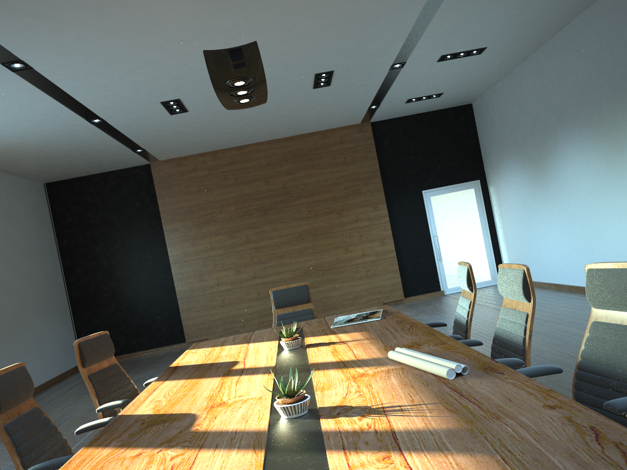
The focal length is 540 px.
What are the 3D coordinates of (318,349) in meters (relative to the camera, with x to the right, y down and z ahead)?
(0.03, 0.56, 3.43)

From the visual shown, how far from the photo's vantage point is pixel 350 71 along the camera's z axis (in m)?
7.43

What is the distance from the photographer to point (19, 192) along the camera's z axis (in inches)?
378

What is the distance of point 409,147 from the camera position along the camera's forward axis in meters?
11.0

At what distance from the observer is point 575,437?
4.70 feet

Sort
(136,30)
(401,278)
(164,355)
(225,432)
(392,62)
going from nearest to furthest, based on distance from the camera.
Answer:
(225,432), (136,30), (392,62), (164,355), (401,278)

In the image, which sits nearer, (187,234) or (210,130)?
(210,130)

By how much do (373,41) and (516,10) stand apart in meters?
1.70

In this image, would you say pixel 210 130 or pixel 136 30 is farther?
pixel 210 130

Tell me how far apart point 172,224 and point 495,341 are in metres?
8.43

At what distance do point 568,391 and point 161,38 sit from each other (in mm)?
4765

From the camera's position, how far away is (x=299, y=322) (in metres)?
4.89

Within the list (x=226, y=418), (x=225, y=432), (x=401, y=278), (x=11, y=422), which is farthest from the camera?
(x=401, y=278)

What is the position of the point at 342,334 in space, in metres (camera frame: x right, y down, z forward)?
(0.20, 0.52, 3.80)

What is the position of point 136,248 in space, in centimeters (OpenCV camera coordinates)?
(-351, -24, 1074)

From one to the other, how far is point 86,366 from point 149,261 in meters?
7.18

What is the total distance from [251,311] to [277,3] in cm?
673

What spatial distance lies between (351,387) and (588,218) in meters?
6.56

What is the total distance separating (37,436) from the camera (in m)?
2.85

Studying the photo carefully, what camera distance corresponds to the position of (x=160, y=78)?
6281 millimetres

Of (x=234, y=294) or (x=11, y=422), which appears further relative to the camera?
(x=234, y=294)

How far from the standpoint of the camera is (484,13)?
20.6ft

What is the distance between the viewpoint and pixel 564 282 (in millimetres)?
8688
